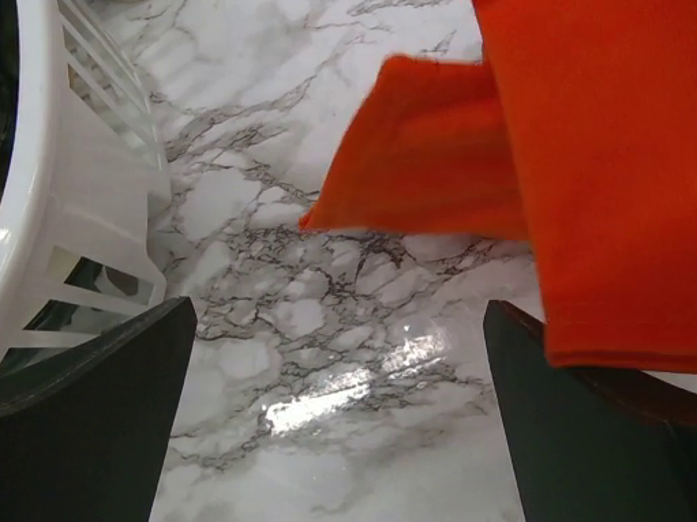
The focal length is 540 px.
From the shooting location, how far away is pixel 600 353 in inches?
3.20

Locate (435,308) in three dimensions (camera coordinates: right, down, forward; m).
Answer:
(0.050, 0.027, 0.307)

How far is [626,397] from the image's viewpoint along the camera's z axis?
0.264 ft

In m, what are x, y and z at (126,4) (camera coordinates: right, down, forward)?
(-0.169, -0.195, 0.401)

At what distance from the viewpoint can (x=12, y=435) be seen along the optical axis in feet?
0.246

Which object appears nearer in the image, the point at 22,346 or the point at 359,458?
the point at 22,346

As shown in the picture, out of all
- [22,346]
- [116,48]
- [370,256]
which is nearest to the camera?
[22,346]

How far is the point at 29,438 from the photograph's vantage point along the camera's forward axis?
7.9 centimetres

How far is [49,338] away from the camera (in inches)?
9.23

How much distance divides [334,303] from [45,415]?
0.789 feet

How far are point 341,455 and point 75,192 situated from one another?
0.193m

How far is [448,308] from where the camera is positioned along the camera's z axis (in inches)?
12.04

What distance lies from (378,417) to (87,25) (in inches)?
10.88

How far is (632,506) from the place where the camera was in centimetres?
7.0

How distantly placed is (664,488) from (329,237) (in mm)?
274

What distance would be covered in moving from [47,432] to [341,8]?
0.347 m

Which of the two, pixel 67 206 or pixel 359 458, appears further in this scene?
pixel 359 458

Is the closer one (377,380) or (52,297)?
(52,297)

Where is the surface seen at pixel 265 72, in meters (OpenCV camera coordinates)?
(-0.057, -0.129, 0.363)

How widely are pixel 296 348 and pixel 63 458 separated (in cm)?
23.2

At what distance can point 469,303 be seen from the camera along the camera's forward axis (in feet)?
0.998

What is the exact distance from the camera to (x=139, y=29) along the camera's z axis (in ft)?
1.289

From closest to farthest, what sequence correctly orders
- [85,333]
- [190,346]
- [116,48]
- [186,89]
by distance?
[190,346] → [85,333] → [116,48] → [186,89]
